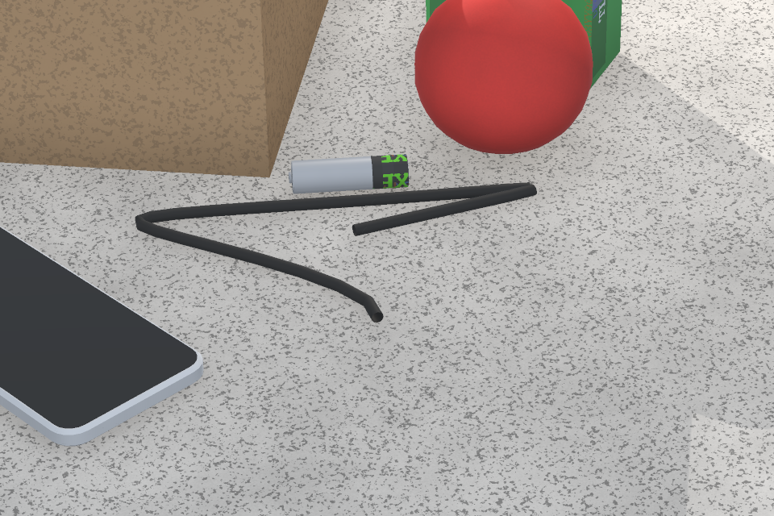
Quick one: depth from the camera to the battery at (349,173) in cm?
About 107.4cm

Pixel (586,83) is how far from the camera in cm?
About 108.3cm

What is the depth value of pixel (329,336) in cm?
About 99.3cm

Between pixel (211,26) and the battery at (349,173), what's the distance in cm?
About 8.6cm

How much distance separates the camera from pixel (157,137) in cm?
About 109.0cm

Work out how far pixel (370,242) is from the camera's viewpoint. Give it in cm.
About 105.0cm

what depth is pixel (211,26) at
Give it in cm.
About 105.6cm

